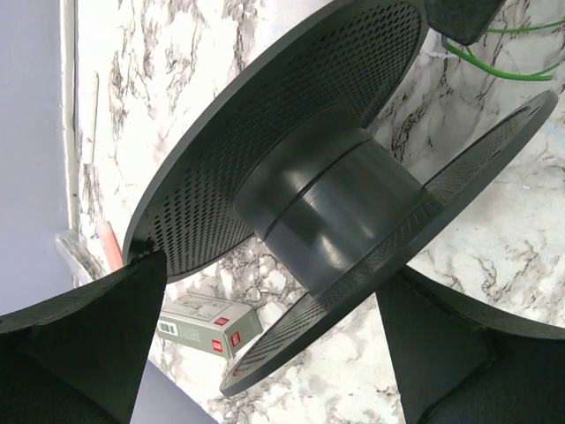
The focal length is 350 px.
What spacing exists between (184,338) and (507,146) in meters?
0.371

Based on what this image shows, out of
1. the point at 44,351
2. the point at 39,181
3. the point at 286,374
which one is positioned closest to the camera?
the point at 44,351

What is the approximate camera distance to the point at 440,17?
82mm

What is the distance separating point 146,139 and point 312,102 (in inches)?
12.86

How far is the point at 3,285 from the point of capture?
53.4 centimetres

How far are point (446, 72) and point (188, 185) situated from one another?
7.80 inches

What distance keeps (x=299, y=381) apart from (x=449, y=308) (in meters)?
0.346

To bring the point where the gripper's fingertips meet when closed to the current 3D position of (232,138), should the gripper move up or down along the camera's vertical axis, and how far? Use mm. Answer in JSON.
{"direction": "up", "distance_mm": 44}

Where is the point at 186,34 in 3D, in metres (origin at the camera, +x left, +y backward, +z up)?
(0.094, -0.327, 0.172)

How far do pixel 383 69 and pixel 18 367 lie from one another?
0.158m

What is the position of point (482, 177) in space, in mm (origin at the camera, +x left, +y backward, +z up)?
(-54, -94, 10)

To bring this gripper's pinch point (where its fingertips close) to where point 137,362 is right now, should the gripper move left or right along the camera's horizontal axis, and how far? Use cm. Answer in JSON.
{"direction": "left", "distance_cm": 4.4}

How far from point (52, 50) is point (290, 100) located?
1.540 feet

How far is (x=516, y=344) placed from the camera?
0.058m

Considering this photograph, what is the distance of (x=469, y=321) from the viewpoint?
0.076 m

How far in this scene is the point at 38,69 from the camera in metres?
0.432

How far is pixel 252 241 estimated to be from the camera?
36.2 cm

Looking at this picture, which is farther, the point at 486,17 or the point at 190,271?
the point at 190,271

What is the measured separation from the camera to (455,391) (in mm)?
78

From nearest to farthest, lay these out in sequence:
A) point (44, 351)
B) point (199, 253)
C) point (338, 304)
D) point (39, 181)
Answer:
1. point (44, 351)
2. point (338, 304)
3. point (199, 253)
4. point (39, 181)

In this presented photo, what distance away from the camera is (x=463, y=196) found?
0.092 metres

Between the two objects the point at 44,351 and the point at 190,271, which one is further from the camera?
the point at 190,271

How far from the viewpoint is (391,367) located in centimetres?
32.0

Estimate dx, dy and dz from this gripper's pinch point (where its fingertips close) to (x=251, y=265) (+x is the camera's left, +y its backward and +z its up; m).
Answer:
(0.030, -0.225, -0.034)

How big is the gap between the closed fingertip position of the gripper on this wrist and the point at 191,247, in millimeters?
36

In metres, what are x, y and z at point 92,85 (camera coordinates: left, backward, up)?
(0.239, -0.423, 0.162)

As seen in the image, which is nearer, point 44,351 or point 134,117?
point 44,351
